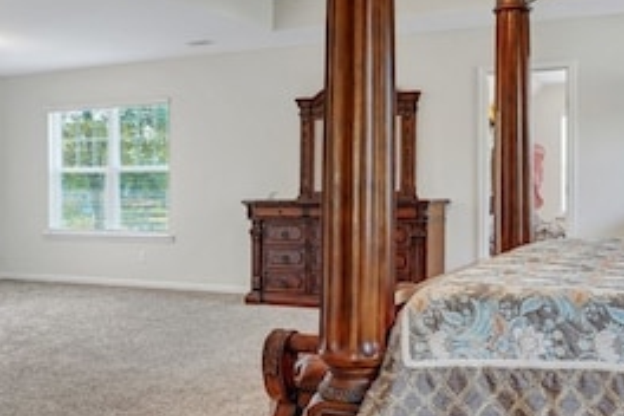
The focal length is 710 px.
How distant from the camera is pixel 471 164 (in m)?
5.71

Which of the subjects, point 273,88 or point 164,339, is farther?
point 273,88

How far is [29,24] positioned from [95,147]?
7.73 feet

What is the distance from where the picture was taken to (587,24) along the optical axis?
5094 millimetres

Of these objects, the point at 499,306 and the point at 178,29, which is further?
the point at 178,29

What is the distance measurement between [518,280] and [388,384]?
436 millimetres

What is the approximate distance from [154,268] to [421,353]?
6138 millimetres

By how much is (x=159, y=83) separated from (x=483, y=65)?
3482 millimetres

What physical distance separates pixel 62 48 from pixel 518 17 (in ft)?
16.2

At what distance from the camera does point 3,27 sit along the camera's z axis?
5.98 meters

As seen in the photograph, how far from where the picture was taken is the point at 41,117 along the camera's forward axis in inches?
332

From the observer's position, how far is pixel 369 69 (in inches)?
70.3

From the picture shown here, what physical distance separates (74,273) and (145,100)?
204cm

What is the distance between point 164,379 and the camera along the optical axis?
13.1 feet

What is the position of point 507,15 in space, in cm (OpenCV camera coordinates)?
(92, -91, 318)

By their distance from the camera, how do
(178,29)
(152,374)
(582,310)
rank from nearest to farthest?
1. (582,310)
2. (152,374)
3. (178,29)

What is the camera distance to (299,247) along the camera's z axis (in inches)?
246

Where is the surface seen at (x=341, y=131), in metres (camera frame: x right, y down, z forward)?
(0.08, -0.20, 1.81)

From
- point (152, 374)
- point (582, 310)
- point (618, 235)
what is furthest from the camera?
point (618, 235)

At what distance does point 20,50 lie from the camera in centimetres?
702

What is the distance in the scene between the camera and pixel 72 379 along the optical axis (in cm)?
411

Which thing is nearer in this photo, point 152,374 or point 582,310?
point 582,310

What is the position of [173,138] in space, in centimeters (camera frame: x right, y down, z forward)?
(-133, -72, 745)
